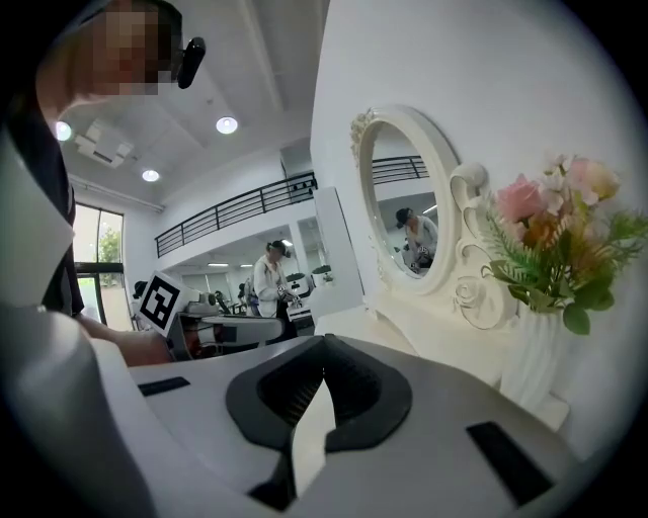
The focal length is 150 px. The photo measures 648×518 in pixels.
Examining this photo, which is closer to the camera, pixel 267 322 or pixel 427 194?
pixel 267 322

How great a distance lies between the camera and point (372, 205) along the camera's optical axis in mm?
709

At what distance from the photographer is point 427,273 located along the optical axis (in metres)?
0.375

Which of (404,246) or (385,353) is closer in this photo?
(385,353)

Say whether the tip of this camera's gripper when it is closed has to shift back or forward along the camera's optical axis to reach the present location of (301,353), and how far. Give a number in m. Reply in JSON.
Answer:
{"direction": "back", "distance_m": 0.027}

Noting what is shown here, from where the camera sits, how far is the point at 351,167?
0.880 metres

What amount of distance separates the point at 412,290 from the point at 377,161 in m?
0.524

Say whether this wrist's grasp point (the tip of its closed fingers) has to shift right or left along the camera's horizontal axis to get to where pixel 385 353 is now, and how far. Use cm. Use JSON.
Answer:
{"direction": "right", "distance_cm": 4.1}

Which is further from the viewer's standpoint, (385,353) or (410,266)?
(410,266)

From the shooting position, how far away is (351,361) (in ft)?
0.241

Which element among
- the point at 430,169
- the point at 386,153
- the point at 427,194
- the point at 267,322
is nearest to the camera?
the point at 267,322

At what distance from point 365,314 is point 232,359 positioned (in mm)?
810

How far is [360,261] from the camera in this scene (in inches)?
53.82

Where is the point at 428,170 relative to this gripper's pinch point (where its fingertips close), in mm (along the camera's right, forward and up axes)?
(228, 156, 246)

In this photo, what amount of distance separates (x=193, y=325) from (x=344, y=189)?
132.6cm

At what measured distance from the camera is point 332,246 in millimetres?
1571

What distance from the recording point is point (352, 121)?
46.7 centimetres

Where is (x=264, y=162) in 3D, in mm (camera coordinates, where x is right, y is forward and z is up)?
(-1736, 3792, 2826)

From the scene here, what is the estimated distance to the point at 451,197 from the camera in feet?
0.761

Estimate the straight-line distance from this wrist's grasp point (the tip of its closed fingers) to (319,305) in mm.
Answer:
1512

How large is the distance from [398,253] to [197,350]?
26.92 inches

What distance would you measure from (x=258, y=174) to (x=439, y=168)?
4.735m

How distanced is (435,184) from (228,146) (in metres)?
5.781

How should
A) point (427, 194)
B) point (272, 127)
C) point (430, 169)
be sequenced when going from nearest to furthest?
point (430, 169) → point (427, 194) → point (272, 127)

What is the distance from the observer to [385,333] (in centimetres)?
55.0

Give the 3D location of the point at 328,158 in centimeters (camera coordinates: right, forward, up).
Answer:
(3.5, 146.8, 110.2)

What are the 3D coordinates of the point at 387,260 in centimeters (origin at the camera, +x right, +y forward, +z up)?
(27.9, 66.0, 0.0)
